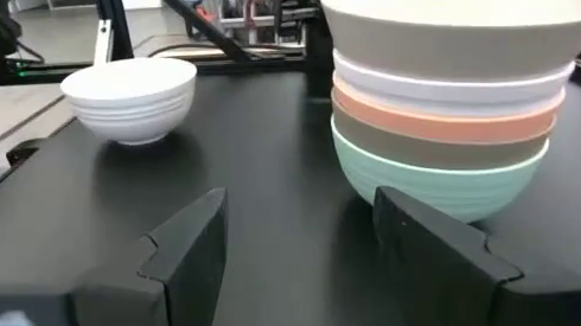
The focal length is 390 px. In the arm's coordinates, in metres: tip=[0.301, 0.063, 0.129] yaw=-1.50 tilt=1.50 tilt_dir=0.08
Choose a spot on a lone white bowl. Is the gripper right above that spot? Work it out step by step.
Lone white bowl: at (131, 97)
Where the gripper would land: below the picture
Error right in the picture ≈ -0.146 m
Error up in the picture ≈ 0.271 m
Picture right, in the arm's axes = (cos(yaw), sin(yaw)) = (cos(-1.50), sin(-1.50)) = (0.071, -0.997)
Picture up, in the arm's axes = (-sin(yaw), cos(yaw)) = (0.997, 0.071)
Move = error right × picture right + error up × picture up = -0.146 × (0.071, -0.997) + 0.271 × (0.997, 0.071) = (0.260, 0.165) m
Goal = tip + move = (0.301, 0.063) + (0.260, 0.165) = (0.561, 0.228) m
Length of the move = √(0.260² + 0.165²) = 0.308 m
Lined up (within 0.02 m)? 0.308 ≥ 0.02, so no
